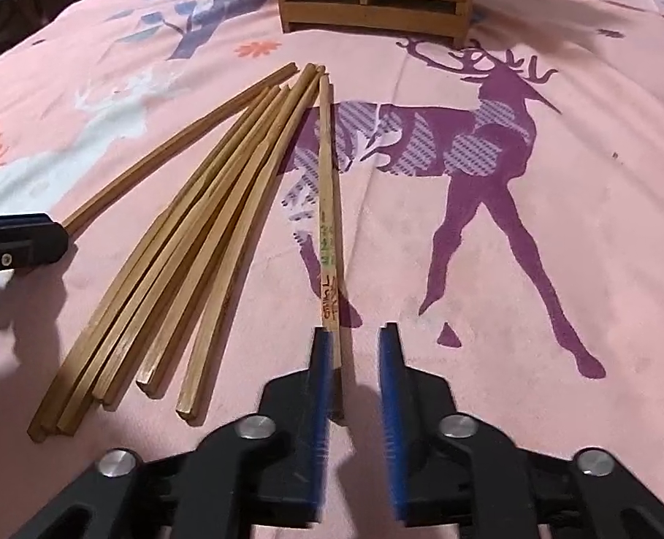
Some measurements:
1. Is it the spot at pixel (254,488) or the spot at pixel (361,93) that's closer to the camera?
The spot at pixel (254,488)
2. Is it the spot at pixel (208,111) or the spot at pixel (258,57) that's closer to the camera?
The spot at pixel (208,111)
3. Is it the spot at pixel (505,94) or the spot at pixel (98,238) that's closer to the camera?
The spot at pixel (98,238)
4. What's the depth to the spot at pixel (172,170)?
212 mm
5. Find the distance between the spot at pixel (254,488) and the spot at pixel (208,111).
222 mm
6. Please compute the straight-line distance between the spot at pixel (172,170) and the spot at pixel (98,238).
51 mm
